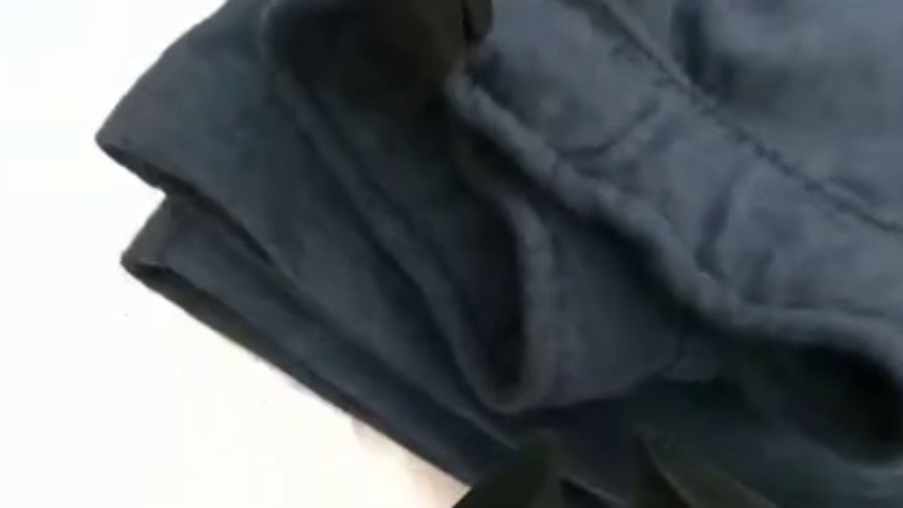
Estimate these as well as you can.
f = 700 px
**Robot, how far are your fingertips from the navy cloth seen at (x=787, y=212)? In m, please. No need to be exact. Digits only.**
0.05

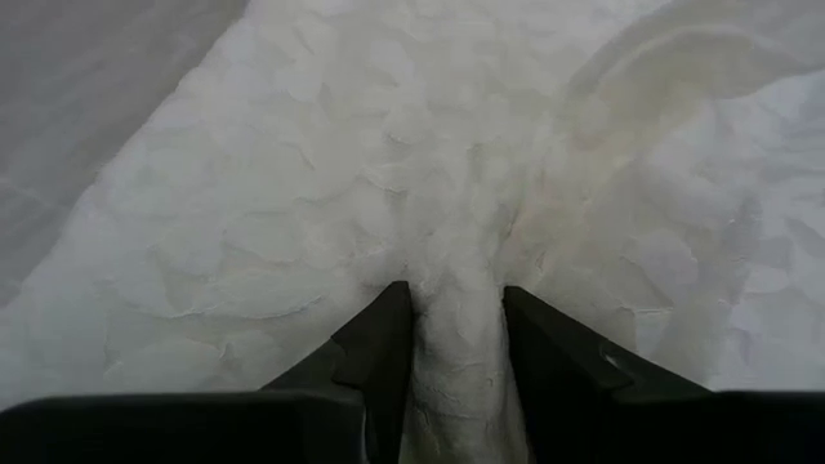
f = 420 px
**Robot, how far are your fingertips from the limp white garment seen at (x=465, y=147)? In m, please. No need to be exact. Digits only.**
0.04

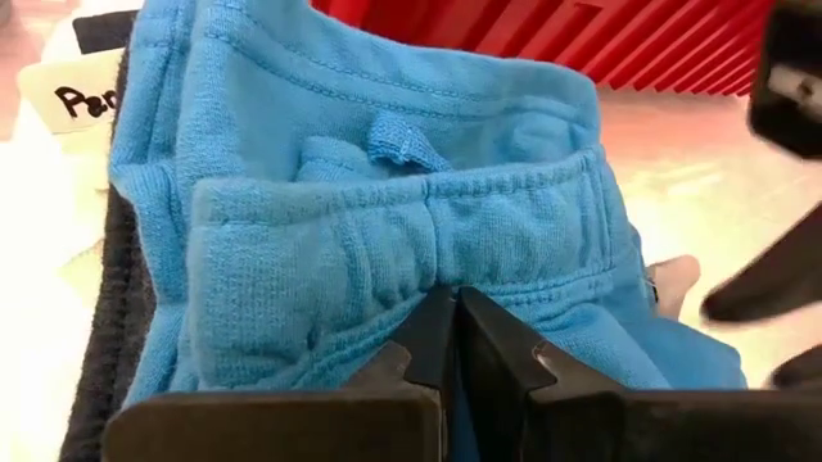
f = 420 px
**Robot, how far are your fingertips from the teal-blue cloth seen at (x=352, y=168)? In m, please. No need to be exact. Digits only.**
0.04

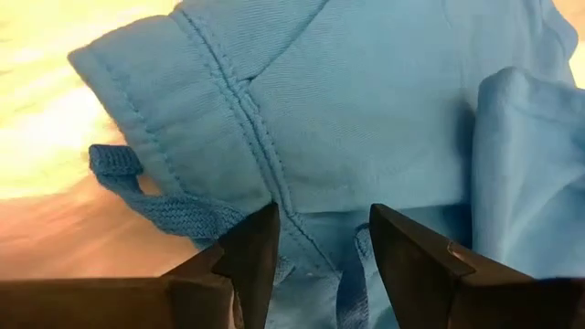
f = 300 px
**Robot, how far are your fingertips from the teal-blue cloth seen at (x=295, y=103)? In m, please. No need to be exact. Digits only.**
0.05

